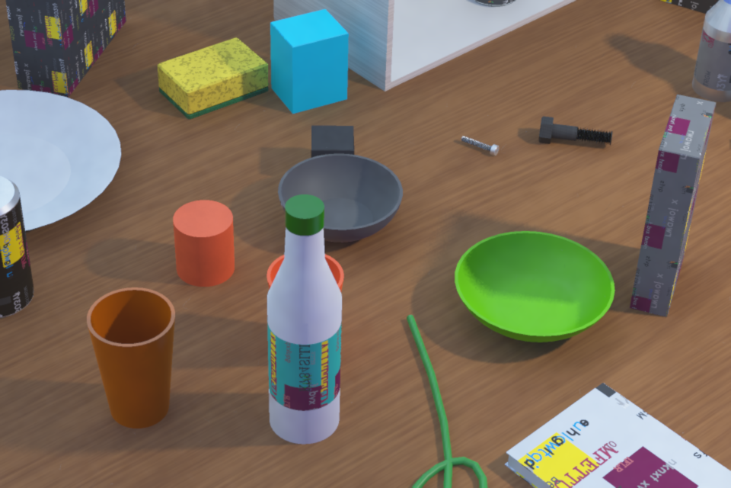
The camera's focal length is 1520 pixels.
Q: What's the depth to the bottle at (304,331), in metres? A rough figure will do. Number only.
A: 1.2
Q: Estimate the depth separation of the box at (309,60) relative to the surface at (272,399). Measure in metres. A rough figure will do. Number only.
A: 0.4
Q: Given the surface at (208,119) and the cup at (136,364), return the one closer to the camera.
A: cup at (136,364)
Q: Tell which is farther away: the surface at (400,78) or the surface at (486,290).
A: surface at (400,78)
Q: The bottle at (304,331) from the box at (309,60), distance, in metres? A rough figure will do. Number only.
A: 0.5
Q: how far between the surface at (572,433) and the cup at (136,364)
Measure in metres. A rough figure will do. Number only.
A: 0.4
